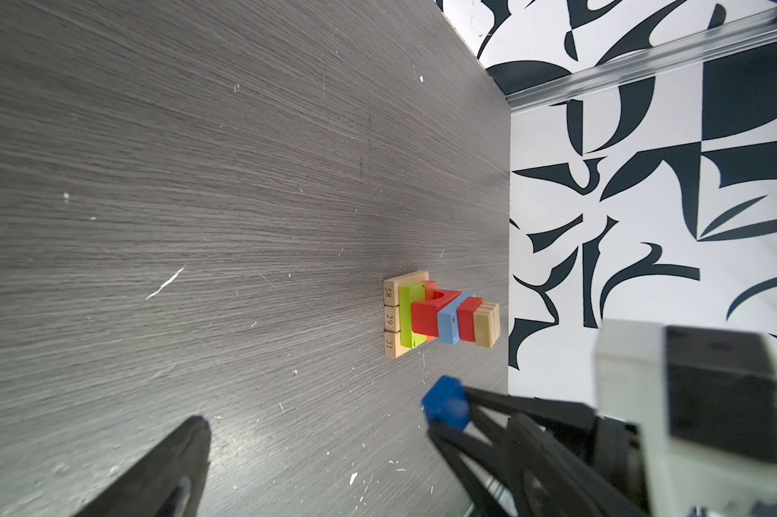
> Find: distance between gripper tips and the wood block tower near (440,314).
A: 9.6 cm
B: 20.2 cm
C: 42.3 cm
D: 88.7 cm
B: 20.2 cm
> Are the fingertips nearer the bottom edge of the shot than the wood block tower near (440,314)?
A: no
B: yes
B: yes
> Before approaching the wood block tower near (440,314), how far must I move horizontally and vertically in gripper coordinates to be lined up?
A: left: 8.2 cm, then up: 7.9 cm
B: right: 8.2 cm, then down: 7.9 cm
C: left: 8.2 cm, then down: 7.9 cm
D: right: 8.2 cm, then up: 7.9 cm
B: right: 8.2 cm, then down: 7.9 cm
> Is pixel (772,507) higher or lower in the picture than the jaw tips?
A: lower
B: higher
A: lower
